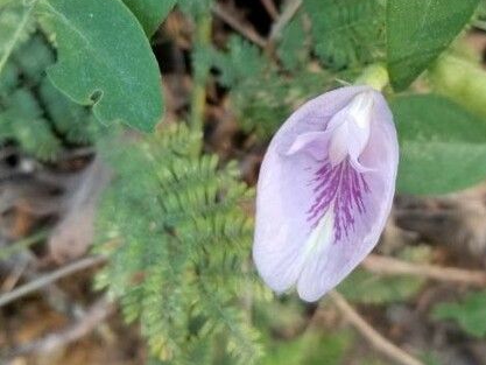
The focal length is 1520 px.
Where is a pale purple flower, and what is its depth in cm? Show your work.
Location: (325, 190)
Endpoints: (283, 290), (363, 85)
Apparent size = sqrt((363 - 283)^2 + (290 - 85)^2) = 220 px
Real size ≈ 3.9 cm
Depth = focal length * real size / apparent size = 1520 * 3.9 / 220 = 26.9 cm
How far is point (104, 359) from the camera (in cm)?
38.5
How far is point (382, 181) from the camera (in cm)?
26.9
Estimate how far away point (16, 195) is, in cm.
36.6
